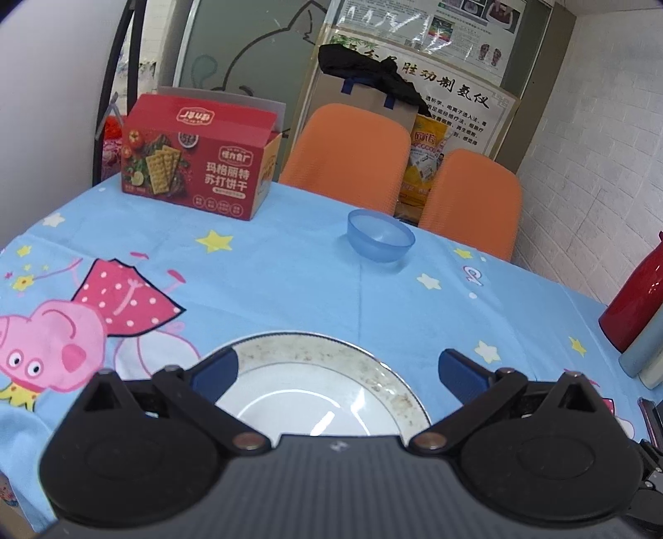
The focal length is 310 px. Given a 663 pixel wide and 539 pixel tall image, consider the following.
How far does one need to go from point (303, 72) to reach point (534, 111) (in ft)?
3.659

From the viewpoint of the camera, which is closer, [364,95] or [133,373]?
[133,373]

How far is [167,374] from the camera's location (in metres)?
0.084

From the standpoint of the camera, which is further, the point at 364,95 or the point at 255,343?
the point at 364,95

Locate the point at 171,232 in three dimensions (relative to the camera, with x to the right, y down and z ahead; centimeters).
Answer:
(-21.5, -5.4, 34.4)

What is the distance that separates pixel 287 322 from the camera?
0.292 m

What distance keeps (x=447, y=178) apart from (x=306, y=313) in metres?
0.821

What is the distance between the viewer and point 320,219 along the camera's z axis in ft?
1.584

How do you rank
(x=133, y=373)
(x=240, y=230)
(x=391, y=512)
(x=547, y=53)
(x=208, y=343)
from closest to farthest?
(x=391, y=512) → (x=133, y=373) → (x=208, y=343) → (x=240, y=230) → (x=547, y=53)

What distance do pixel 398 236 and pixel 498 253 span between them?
0.724 m

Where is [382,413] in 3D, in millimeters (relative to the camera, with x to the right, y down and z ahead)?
(30, 104, 216)

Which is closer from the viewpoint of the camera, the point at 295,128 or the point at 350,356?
the point at 350,356

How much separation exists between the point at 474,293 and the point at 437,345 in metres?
0.160

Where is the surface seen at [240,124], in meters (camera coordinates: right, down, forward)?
(-0.133, -0.199, 0.356)

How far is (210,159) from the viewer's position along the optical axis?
0.363 m

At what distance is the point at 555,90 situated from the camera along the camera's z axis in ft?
3.247

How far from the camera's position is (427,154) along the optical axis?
1233 mm

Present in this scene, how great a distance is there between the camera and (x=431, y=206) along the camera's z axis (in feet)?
3.162

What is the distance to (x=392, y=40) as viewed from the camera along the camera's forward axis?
106.0 centimetres

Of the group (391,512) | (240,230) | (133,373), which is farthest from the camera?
(240,230)

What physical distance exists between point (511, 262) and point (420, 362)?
3.666ft

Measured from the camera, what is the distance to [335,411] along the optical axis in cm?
21.6

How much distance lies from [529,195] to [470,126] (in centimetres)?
42.0
